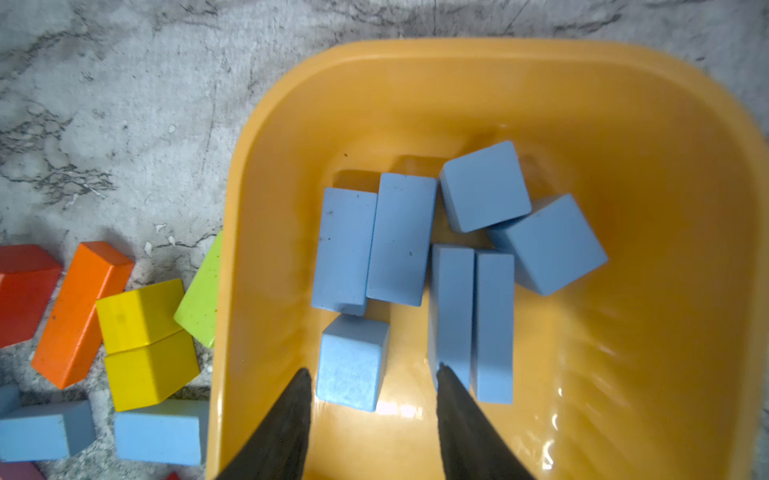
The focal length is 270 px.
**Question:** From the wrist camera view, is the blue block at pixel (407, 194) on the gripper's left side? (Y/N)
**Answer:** N.

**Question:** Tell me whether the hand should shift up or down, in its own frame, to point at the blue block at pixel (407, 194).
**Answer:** up

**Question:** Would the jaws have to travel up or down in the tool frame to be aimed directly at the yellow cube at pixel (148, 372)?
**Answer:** down

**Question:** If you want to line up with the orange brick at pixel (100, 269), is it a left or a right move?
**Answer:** left

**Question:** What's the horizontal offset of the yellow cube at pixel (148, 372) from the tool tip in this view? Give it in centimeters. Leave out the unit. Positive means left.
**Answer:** 12.5

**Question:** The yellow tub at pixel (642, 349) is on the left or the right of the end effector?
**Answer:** right

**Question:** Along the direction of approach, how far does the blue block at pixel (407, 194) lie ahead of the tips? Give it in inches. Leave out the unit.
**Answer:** 2.5

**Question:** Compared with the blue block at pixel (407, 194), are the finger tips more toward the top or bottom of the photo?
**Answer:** Bottom.

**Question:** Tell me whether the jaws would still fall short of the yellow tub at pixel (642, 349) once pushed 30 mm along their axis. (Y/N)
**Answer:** N.

